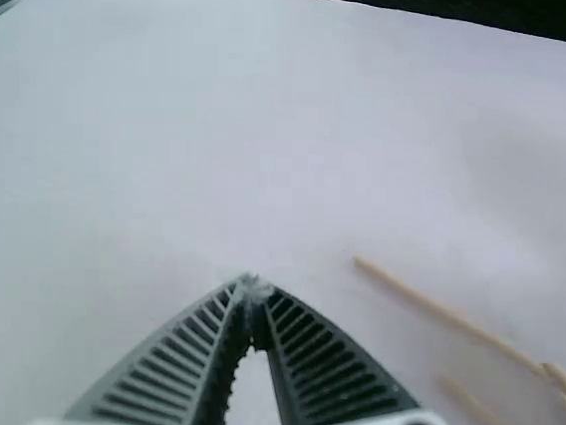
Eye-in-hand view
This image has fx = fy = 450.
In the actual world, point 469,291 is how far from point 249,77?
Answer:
around 20.5 cm
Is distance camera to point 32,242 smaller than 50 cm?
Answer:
yes
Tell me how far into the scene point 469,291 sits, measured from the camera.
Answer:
around 22.9 cm
